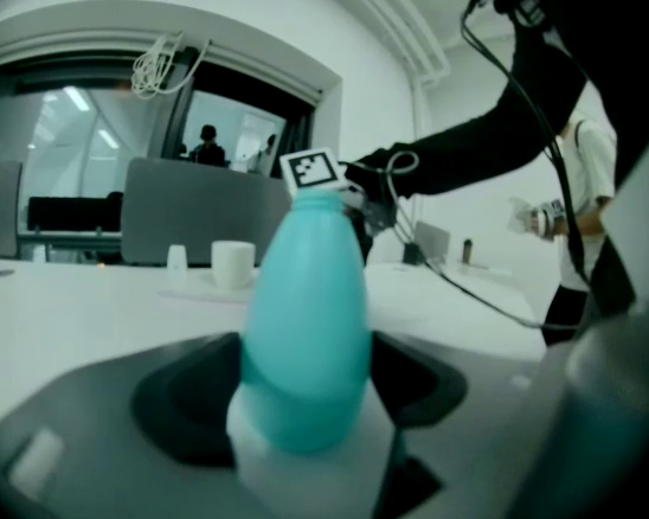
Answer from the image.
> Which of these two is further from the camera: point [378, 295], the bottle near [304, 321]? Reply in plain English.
That's point [378, 295].
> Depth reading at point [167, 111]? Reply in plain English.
Point [167, 111] sits about 42.8cm away.
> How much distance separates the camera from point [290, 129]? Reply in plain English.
Estimated at 98.1cm.
